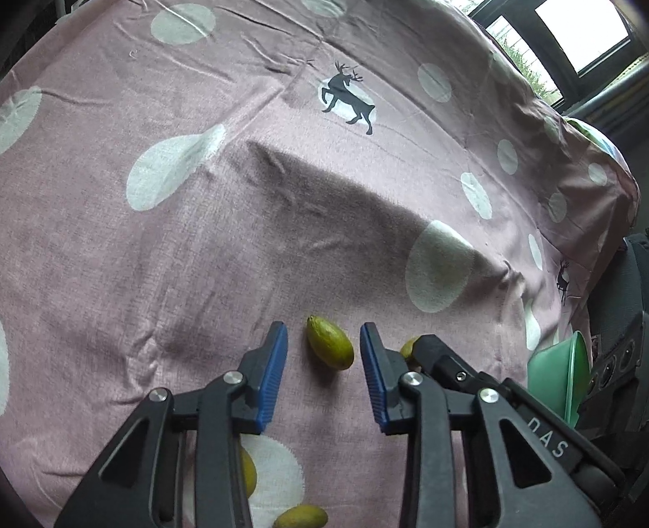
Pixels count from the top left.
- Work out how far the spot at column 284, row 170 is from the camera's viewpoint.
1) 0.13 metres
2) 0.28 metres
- 1) 0.13 metres
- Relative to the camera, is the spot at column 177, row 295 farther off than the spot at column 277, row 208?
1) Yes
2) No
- 2) No
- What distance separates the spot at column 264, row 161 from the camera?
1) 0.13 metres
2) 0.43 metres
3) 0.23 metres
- 1) 0.13 metres
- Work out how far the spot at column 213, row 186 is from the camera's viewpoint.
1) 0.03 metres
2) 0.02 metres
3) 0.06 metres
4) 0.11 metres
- 4) 0.11 metres
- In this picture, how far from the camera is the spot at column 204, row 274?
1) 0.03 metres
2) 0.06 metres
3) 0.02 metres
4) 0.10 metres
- 4) 0.10 metres
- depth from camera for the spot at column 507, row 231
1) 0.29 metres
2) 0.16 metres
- 1) 0.29 metres
